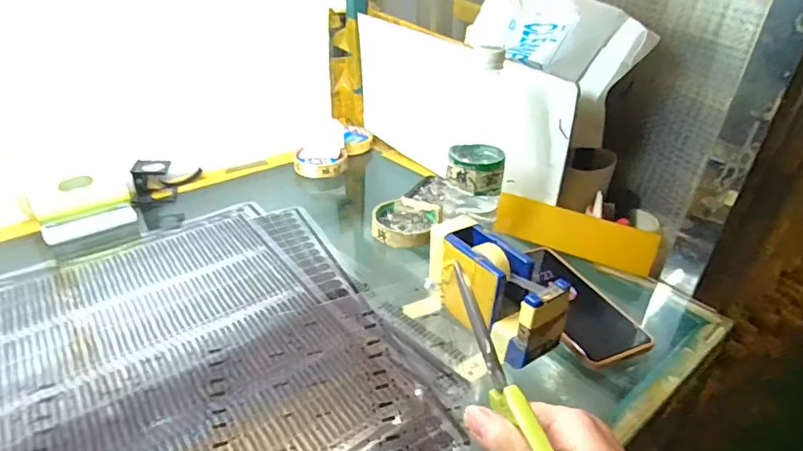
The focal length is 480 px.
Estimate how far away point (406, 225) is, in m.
0.591
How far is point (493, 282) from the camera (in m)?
0.415
